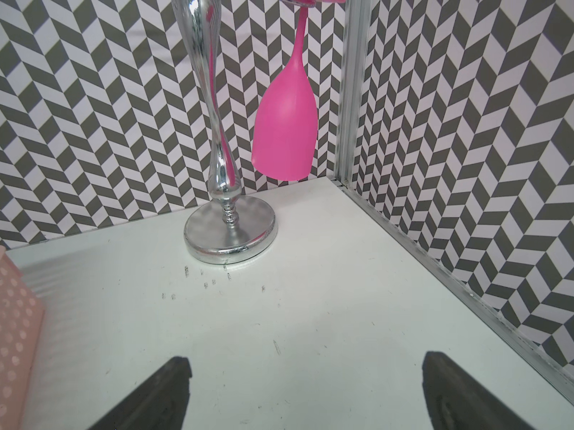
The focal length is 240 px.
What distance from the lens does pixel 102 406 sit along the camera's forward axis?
20.9 cm

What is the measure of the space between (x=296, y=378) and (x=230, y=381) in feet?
0.207

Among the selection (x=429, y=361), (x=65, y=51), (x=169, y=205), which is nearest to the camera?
(x=429, y=361)

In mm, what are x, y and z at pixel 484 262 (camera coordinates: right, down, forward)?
(283, 63, 339)

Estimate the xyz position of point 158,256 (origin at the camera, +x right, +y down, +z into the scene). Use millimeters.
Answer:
(-191, 59, 359)

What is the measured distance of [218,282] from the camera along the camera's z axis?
0.320 m

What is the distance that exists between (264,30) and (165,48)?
5.94 inches

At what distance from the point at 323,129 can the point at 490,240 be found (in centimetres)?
35.0

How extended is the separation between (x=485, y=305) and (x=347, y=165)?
14.37 inches

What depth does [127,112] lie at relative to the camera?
0.371 metres

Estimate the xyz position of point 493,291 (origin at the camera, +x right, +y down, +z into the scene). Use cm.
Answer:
(29.4, 10.2, 33.6)

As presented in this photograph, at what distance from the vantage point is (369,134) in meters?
0.514

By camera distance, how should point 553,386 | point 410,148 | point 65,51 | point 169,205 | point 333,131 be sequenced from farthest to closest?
1. point 333,131
2. point 169,205
3. point 410,148
4. point 65,51
5. point 553,386

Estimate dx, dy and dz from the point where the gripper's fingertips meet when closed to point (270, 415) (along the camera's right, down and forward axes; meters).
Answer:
(-0.020, 0.110, 0.112)

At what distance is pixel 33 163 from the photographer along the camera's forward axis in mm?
357

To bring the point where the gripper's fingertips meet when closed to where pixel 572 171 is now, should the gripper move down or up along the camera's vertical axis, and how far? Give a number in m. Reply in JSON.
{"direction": "up", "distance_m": 0.096}

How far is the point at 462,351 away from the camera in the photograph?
9.70 inches

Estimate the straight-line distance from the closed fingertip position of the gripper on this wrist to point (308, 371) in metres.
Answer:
0.168

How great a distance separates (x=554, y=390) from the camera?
0.711ft

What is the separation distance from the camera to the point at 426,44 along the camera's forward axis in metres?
0.355

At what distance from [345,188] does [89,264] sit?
47.7cm

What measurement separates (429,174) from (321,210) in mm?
184

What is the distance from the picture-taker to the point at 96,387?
22.2 centimetres

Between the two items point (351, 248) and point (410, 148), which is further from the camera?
point (410, 148)

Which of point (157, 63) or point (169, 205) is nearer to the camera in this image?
point (157, 63)

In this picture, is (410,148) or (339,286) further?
(410,148)

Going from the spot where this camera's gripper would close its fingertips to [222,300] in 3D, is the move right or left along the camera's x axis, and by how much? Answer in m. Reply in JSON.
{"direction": "left", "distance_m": 0.086}
